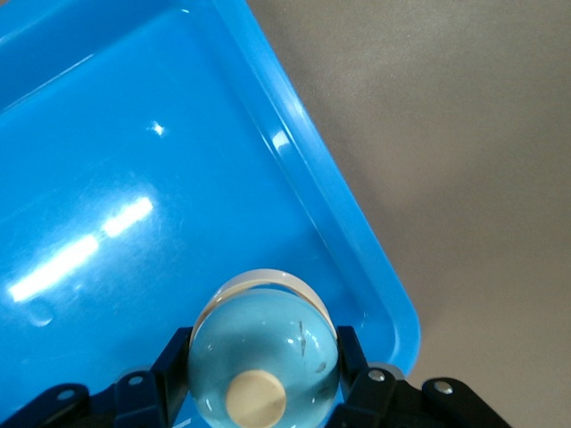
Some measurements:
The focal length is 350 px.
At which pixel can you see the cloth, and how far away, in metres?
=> No cloth in this image.
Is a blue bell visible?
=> Yes.
